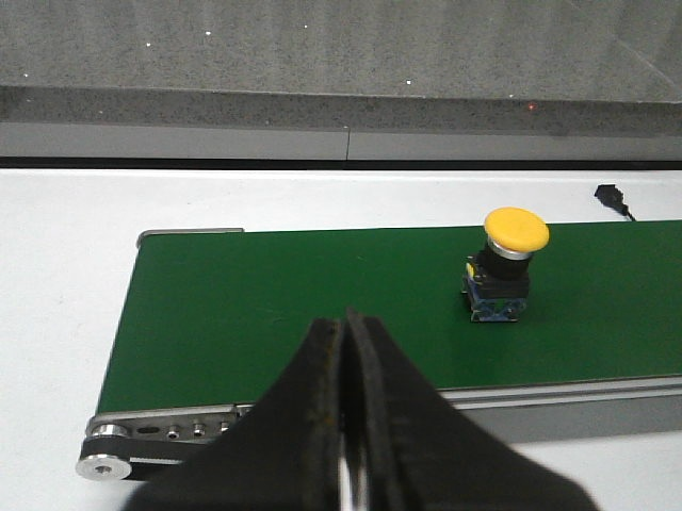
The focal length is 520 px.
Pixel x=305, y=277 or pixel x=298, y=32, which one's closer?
pixel x=305, y=277
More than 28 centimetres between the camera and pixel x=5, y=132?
yes
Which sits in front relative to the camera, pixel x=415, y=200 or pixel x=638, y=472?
pixel x=638, y=472
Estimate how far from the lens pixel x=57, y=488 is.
32.6 centimetres
